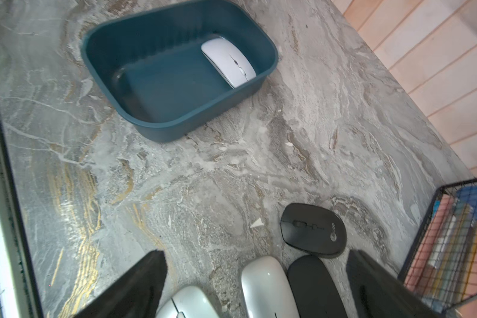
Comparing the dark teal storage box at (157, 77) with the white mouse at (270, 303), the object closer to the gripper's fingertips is the white mouse.
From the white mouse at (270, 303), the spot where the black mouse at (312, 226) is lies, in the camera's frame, 5.7 centimetres to the right, 6.4 centimetres up and 4.1 centimetres forward.
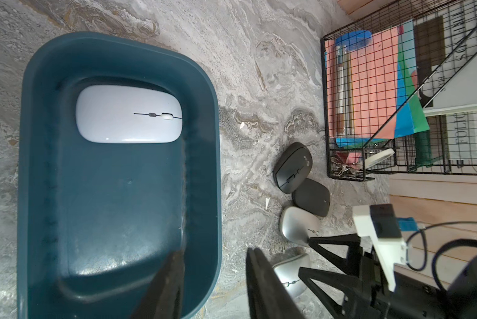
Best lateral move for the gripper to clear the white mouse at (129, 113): right.
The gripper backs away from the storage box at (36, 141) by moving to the right.
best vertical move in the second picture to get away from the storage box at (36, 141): down
